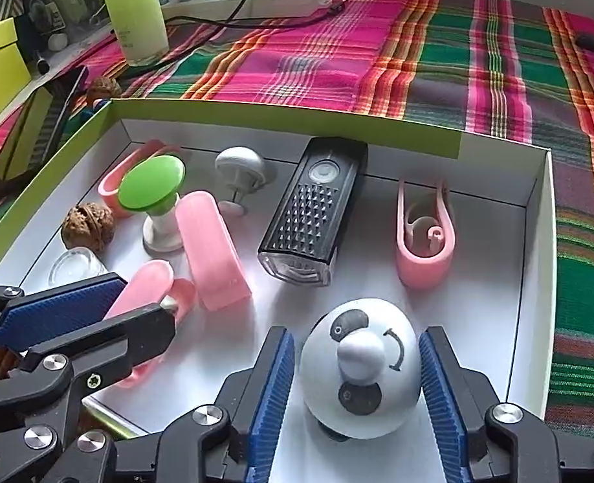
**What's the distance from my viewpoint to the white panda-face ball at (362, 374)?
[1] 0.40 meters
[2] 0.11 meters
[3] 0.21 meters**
[2] 0.11 meters

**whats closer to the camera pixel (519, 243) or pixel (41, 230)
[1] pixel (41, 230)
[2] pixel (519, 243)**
[2] pixel (519, 243)

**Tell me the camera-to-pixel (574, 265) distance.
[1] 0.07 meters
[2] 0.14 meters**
[2] 0.14 meters

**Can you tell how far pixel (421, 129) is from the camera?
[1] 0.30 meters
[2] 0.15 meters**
[2] 0.15 meters

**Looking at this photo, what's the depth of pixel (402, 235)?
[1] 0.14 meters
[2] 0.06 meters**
[1] 0.14 meters

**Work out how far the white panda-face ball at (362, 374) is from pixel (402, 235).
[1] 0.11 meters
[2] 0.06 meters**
[2] 0.06 meters

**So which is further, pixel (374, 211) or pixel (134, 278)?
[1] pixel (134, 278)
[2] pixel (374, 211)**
[2] pixel (374, 211)

